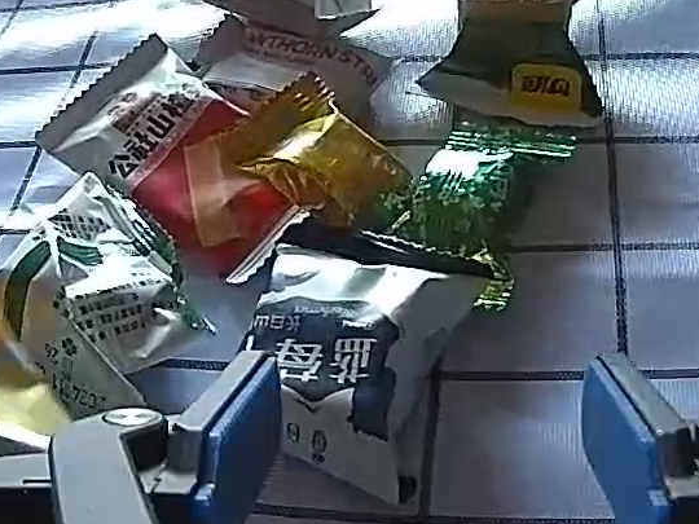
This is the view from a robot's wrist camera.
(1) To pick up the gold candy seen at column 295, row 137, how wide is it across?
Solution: I'd estimate 2.4 centimetres.
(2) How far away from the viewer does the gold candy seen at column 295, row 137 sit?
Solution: 23.9 centimetres or so.
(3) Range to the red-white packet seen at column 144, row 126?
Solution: It's roughly 25.4 centimetres from the lens.
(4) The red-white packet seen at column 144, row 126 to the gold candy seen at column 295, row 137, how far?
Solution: ~4.7 centimetres
